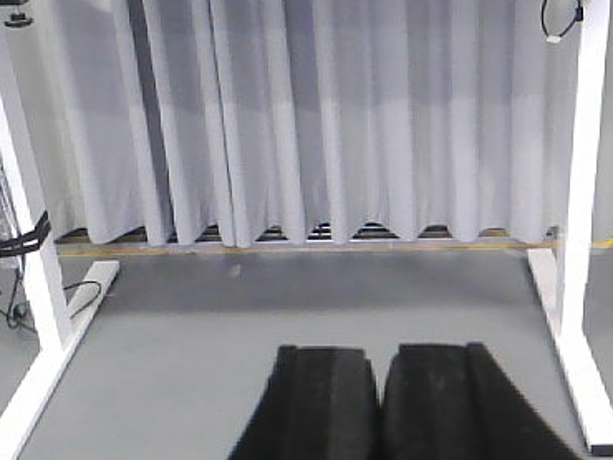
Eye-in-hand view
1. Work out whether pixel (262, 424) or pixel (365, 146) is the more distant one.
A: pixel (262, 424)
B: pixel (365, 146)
B
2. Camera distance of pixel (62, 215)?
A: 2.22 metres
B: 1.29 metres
A
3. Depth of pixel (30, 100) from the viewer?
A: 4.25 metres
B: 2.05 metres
B
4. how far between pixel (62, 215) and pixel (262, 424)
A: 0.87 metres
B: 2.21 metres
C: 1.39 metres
B
